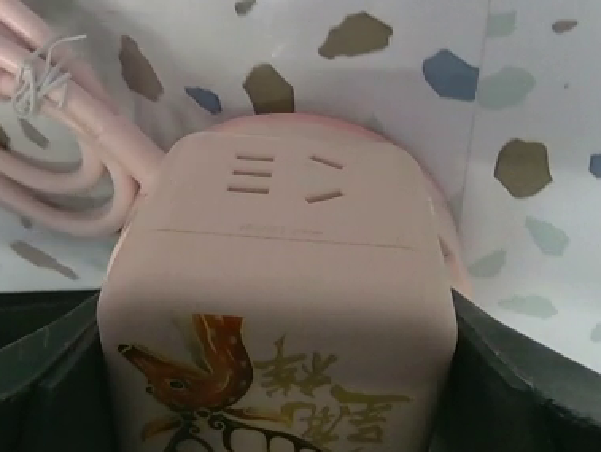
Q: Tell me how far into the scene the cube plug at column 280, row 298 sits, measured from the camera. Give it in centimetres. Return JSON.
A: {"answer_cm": 9.5}
